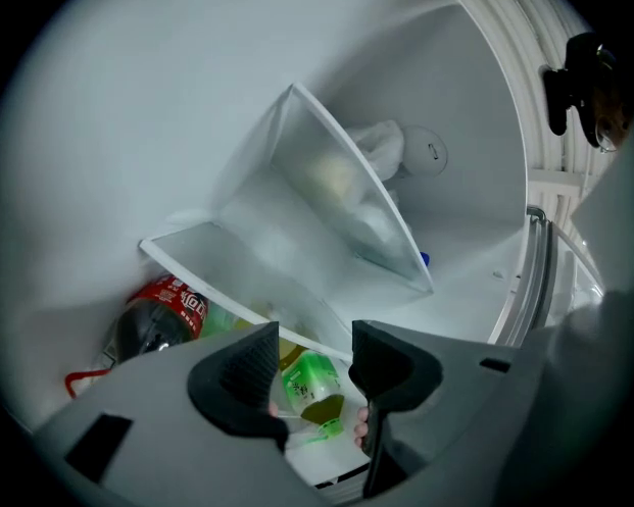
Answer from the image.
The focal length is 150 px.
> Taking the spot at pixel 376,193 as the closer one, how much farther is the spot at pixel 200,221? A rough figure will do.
Around 0.06 metres.
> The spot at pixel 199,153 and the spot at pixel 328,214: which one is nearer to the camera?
The spot at pixel 199,153.
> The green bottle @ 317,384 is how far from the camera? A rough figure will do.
Around 0.23 metres.
